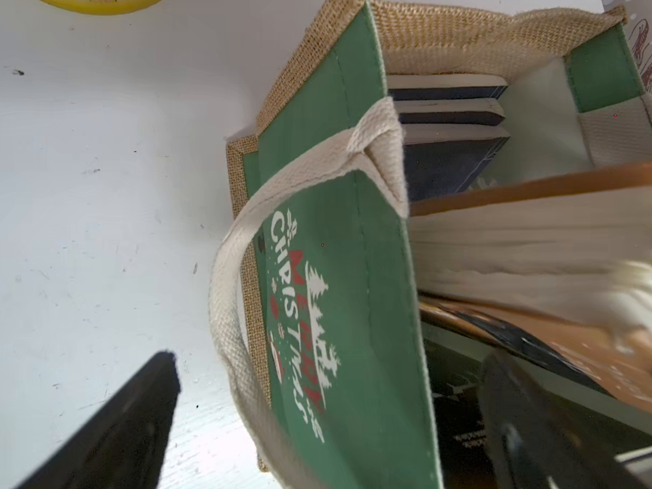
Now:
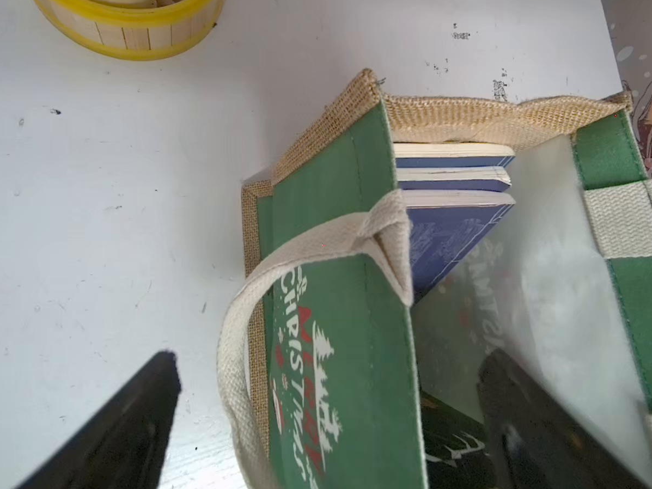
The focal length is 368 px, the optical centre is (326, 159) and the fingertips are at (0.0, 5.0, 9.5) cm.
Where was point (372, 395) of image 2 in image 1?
[369, 320]
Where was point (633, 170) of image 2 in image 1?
[630, 85]
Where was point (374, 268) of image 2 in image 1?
[366, 185]
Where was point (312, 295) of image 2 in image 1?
[303, 236]
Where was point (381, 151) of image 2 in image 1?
[368, 59]
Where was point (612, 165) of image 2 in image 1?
[609, 84]
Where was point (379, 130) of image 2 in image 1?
[365, 37]
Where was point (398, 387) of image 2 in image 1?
[397, 305]
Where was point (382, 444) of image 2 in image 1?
[381, 368]
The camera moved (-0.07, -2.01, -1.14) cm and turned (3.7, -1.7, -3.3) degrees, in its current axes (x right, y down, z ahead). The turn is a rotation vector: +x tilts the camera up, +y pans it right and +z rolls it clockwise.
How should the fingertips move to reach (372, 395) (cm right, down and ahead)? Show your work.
Match in image 1: (369, 320)
Lens distortion: small, but non-square pixels can throw off triangulation
Depth ~ 13.6 cm
Right of the camera ~ 1.7 cm
Down from the camera ~ 8.2 cm
Offset = (right, down, depth) - fingertips = (1.7, 8.2, 13.6) - (0.0, 5.0, 9.5) = (1.7, 3.2, 4.1) cm
Between the fingers? no
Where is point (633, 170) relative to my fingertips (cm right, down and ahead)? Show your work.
Match in image 1: (630, 85)
Lens distortion: small, but non-square pixels can throw off triangulation
Depth ~ 20.7 cm
Right of the camera = (x - centre x) * depth / focal length = (633 - 326) * 20.7 / 368 = 17.3 cm
Down from the camera = (y - centre y) * depth / focal length = (170 - 159) * 20.7 / 368 = 0.6 cm
Offset = (right, down, depth) - fingertips = (17.3, 0.6, 20.7) - (0.0, 5.0, 9.5) = (17.3, -4.4, 11.2) cm
Between the fingers? no
